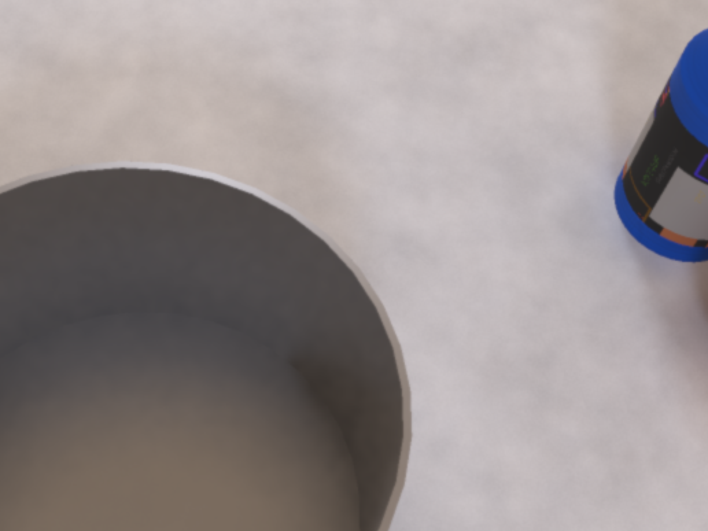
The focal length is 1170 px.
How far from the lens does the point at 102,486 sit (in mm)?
498

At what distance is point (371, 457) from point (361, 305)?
2.84 inches

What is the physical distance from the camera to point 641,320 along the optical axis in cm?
57.1

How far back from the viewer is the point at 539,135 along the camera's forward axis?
2.044 ft

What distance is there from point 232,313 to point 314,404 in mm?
55

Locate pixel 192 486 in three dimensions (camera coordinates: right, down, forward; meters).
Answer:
(-0.069, 0.094, 0.502)

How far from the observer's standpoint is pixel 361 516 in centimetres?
49.7

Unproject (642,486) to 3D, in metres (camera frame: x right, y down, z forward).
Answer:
(0.130, 0.100, 0.527)

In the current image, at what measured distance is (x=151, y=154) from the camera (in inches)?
23.25

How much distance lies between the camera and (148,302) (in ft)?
1.751

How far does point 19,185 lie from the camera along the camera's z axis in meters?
0.438

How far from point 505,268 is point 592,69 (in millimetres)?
145

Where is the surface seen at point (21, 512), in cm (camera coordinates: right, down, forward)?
(-13.7, 10.2, 48.9)

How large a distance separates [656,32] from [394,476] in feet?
1.227

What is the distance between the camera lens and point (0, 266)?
472mm

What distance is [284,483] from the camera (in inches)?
19.95
